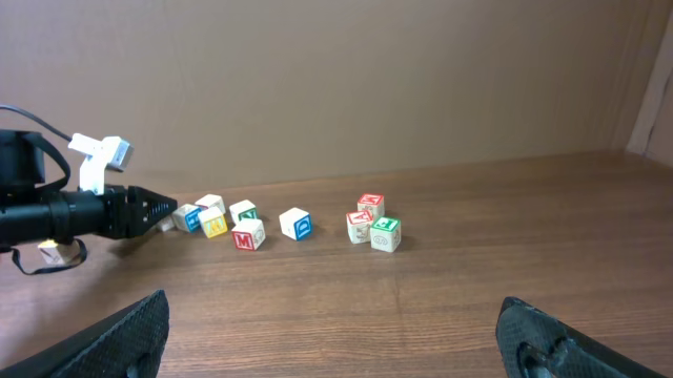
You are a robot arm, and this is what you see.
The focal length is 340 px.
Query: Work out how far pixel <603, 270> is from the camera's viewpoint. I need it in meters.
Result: 0.355
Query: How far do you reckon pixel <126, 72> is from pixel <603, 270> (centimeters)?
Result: 70.9
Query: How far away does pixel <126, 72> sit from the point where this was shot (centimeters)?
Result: 55.4
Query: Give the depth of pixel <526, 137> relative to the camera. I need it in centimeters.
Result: 62.3
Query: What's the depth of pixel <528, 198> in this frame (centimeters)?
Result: 50.3
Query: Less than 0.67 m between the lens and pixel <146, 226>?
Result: Yes
